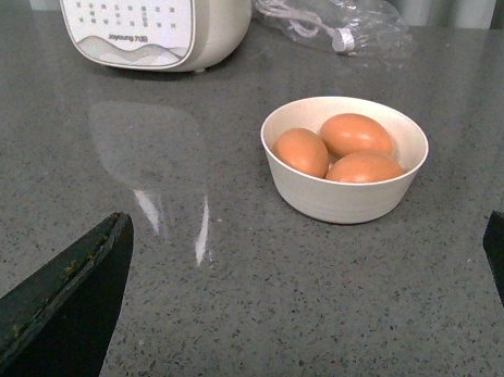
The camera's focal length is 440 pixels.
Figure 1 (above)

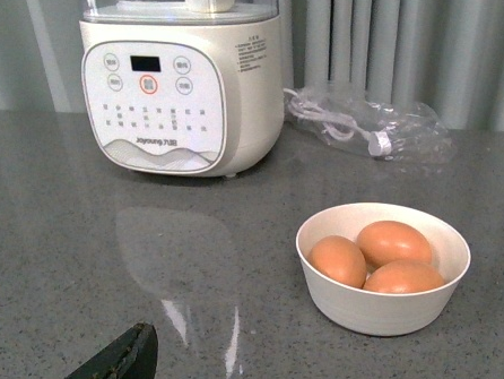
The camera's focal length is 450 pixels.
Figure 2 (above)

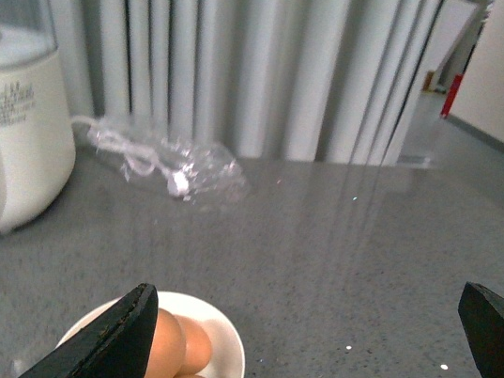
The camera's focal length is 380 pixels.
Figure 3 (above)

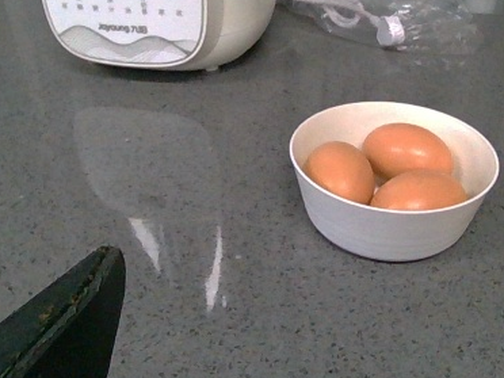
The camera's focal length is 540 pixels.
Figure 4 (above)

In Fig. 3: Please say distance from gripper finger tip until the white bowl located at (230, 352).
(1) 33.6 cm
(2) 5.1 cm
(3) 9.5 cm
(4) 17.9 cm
4
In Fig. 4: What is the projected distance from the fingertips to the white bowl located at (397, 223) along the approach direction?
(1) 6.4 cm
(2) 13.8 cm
2
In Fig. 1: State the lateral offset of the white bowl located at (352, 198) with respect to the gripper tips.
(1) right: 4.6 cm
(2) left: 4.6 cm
1
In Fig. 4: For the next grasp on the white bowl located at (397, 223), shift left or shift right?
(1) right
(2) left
1
